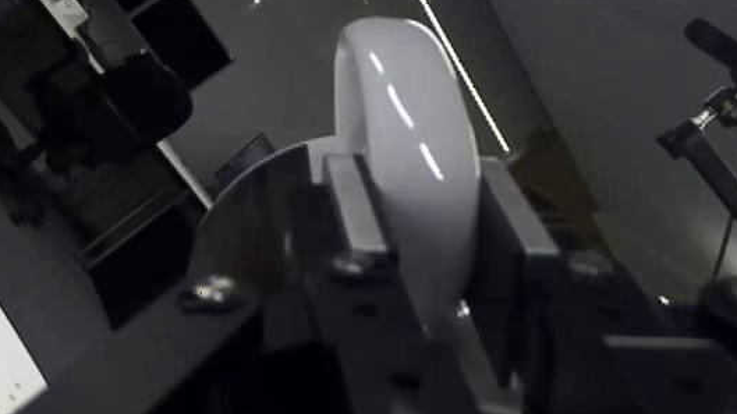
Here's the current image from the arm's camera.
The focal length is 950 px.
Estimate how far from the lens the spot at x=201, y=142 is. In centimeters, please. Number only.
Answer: 521.6
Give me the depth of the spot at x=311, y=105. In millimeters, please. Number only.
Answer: 5448
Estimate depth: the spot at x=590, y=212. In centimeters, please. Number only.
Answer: 643.9
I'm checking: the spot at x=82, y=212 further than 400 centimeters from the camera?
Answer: yes
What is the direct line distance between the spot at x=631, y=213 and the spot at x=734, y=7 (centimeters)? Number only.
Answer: 243.3
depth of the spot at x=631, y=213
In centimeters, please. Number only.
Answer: 599.2
